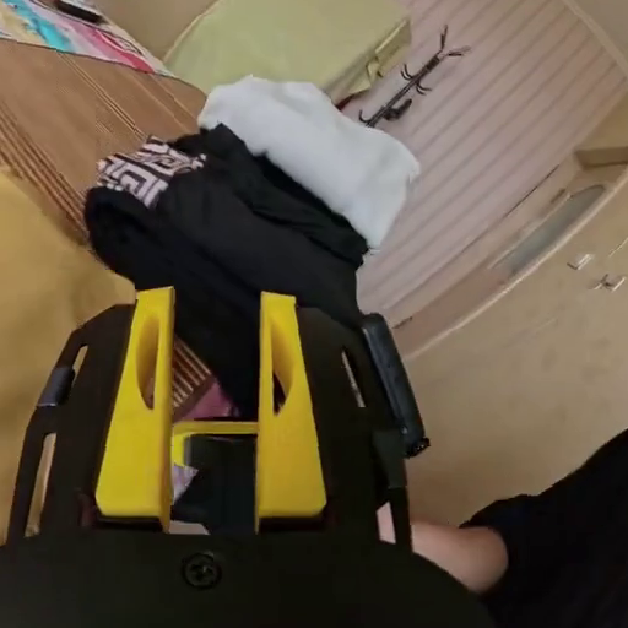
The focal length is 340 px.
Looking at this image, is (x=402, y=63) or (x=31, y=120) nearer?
(x=31, y=120)

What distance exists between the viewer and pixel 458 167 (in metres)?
2.099

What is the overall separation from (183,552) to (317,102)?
0.601 meters

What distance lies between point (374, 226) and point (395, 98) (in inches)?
73.67

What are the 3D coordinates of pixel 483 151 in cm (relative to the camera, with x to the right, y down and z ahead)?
(116.6, -101.5, 204.1)

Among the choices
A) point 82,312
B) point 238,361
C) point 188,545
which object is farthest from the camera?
point 238,361

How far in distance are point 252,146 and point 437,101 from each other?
2.044 m

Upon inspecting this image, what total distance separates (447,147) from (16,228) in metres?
2.371

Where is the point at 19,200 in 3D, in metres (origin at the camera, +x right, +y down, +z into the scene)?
(-0.289, -0.116, 0.248)

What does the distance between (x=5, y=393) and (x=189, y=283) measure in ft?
0.682

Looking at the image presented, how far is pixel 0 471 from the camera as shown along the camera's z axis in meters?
0.131

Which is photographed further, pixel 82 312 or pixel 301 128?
pixel 301 128

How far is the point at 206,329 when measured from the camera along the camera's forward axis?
34.7 cm

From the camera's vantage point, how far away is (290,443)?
0.250 ft

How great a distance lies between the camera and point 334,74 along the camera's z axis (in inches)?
63.32

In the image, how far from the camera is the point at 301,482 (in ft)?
0.228

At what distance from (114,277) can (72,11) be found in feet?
3.817

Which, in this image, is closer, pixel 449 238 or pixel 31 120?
pixel 31 120

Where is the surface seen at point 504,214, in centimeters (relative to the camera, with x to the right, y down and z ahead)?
(133.5, -64.5, 218.9)

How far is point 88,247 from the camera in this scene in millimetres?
300

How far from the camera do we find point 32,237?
9.55 inches

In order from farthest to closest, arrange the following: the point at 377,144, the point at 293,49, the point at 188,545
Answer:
the point at 293,49 → the point at 377,144 → the point at 188,545

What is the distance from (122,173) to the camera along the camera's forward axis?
276mm
